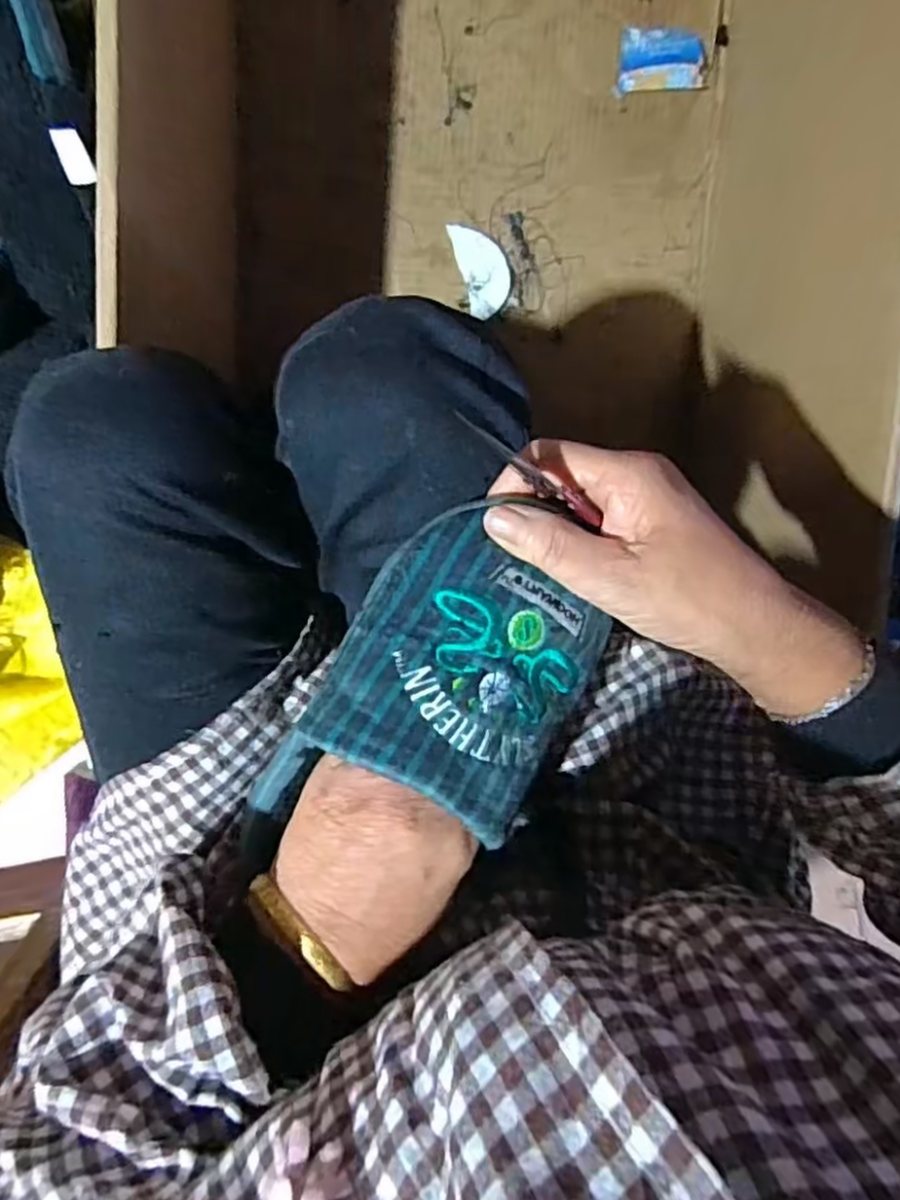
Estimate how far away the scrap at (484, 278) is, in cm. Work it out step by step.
Endpoints: (459, 224), (484, 321)
Physical size: about 9.7 cm
Size in the image = sqrt((484 - 459)^2 + (321 - 224)^2) = 100 px
Focal length: about 710 px
Depth = focal length * physical size / size in the image = 710 * 9.7 / 100 = 68.9 cm
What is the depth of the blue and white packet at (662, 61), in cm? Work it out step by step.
Endpoints: (617, 61), (708, 61)
Physical size: about 8.5 cm
Size in the image = 708 - 617 = 91 px
Depth = focal length * physical size / size in the image = 710 * 8.5 / 91 = 66.3 cm
